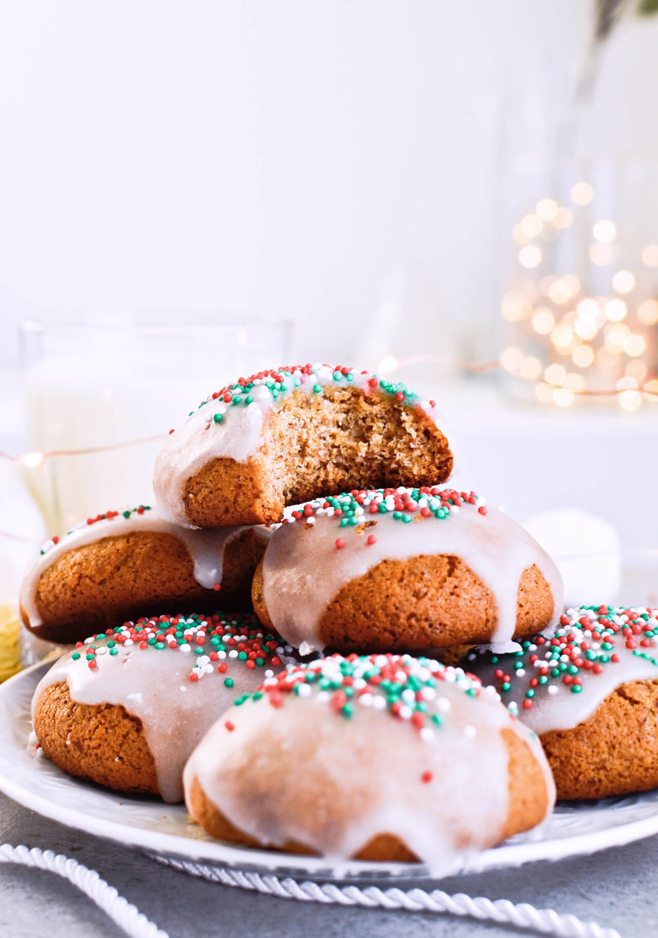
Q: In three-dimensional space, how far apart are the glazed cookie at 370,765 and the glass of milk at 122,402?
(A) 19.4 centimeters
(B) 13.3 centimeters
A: (A) 19.4 centimeters
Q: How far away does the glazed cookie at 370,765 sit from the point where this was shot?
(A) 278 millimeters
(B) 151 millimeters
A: (A) 278 millimeters
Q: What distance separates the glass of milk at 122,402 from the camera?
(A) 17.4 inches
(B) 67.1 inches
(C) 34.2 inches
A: (A) 17.4 inches
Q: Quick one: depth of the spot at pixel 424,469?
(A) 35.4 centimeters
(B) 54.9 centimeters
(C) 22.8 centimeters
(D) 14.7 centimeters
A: (A) 35.4 centimeters
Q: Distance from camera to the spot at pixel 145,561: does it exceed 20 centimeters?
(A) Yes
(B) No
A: (A) Yes
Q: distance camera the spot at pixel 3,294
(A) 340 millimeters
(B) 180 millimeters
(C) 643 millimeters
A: (C) 643 millimeters
